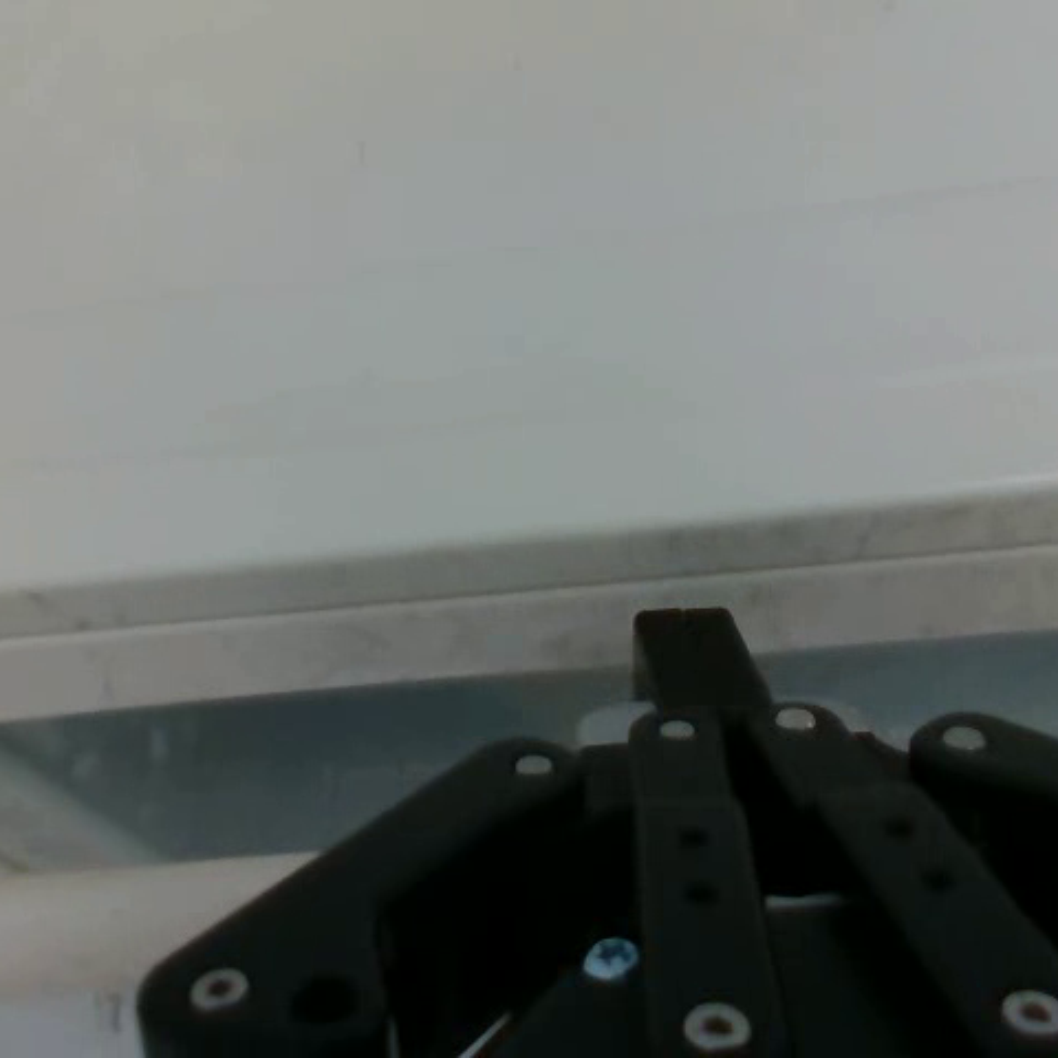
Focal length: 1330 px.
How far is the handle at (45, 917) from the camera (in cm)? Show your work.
Real size ~ 1.6 cm
Edges: (43, 876), (51, 990)
Size in the image = sqrt((51 - 43)**2 + (990 - 876)**2) = 114 px
Depth = focal length * real size / size in the image = 1330 * 1.6 / 114 = 18.7 cm
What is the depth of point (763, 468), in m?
0.193
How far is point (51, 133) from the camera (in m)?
0.247
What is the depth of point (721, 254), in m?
0.212
